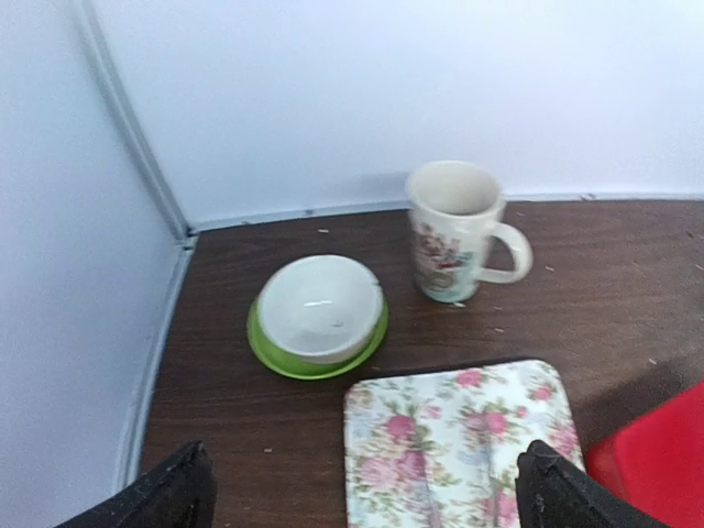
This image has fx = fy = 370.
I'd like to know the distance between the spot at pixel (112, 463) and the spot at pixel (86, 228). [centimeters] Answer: Straight-line distance, the spot at pixel (112, 463) to the spot at pixel (86, 228): 27.6 centimeters.
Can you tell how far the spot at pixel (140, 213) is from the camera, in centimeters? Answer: Looking through the camera, the spot at pixel (140, 213) is about 46.8 centimeters away.
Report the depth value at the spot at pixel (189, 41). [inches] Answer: The z-distance from the camera to the spot at pixel (189, 41) is 14.1 inches.
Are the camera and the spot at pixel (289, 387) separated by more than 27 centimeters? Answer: yep
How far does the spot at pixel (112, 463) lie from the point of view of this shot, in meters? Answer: The z-distance from the camera to the spot at pixel (112, 463) is 0.323 meters.
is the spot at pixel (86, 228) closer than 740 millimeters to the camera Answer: yep
